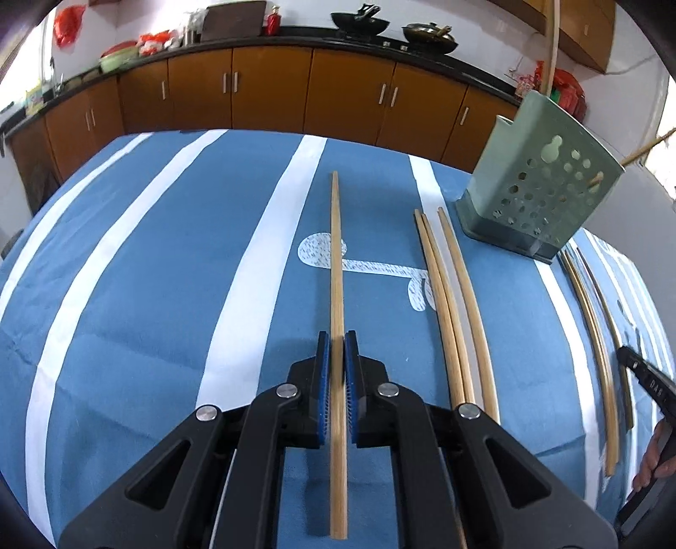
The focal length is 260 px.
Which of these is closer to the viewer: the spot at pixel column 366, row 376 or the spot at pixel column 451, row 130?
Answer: spot at pixel column 366, row 376
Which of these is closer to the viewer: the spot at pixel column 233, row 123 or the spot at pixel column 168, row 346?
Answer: spot at pixel column 168, row 346
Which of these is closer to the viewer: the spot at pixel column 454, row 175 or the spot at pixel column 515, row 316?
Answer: spot at pixel column 515, row 316
